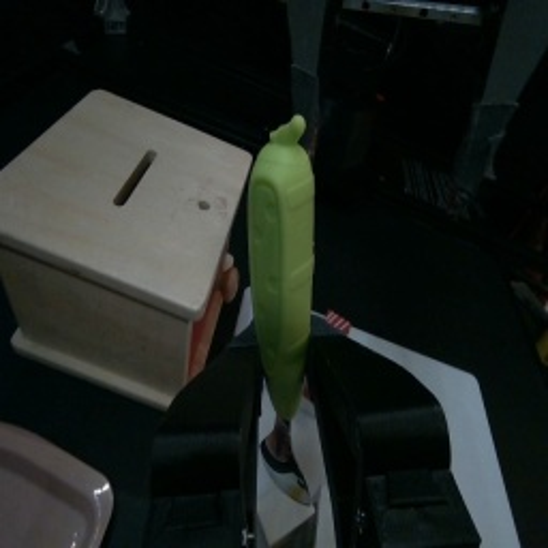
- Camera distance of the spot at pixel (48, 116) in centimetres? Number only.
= 44.7
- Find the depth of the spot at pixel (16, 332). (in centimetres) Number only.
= 27.2
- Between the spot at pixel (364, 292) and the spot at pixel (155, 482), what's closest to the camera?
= spot at pixel (155, 482)
